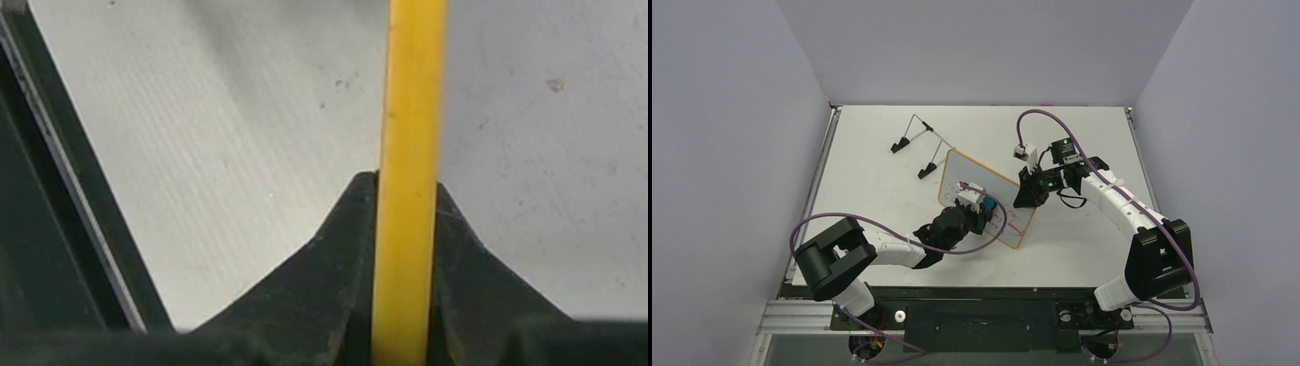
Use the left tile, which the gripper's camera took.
Where along the depth axis is the board seen at (419, 6), counting from the camera, in centimeters? Answer: 7.7
From this vantage point, how far off is the spot at (464, 109), in centimeters? Answer: 27.9
How far away from the viewer does the spot at (103, 174) sit, in centimeters? Answer: 37.2
How far away does the spot at (71, 219) sit from the point where this was shot, in centimeters? Answer: 38.3
Say which is more distant from the camera: the spot at (79, 13) or the spot at (512, 251). Answer: spot at (79, 13)
distance camera the spot at (82, 203)
(Unit: centimeters) Answer: 38.0
Depth to the spot at (2, 165), please. (Unit: centimeters) Answer: 39.5
